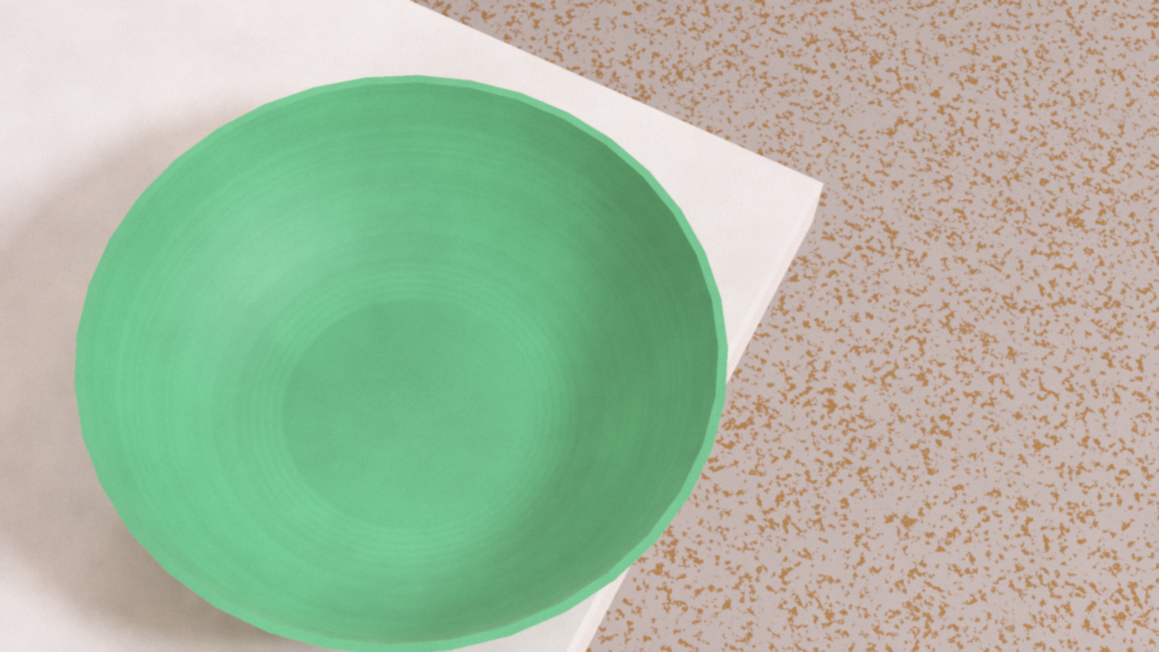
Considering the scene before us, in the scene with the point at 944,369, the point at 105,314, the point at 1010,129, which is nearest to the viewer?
the point at 105,314

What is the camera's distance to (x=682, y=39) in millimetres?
1758

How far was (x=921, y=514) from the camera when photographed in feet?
5.06

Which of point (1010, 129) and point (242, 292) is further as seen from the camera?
point (1010, 129)

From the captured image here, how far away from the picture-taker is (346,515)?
0.59 m

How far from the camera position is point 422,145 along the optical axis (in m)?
0.62

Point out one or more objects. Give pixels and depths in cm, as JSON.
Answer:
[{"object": "bowl", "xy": [401, 364], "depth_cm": 61.3}]

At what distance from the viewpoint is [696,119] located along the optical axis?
171.6 cm

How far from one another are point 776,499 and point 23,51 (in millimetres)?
974

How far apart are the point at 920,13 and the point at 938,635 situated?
615 millimetres

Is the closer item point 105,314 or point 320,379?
point 105,314

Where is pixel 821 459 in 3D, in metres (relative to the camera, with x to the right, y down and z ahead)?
(0.200, 0.111, 1.562)

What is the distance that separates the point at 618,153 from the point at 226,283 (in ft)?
0.44

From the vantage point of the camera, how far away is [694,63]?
174.5cm

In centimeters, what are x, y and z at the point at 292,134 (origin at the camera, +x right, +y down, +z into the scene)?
(-9.2, -6.2, 60.9)

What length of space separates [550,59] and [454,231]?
113.3 cm

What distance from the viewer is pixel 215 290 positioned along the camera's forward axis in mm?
606

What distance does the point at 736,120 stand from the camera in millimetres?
1717
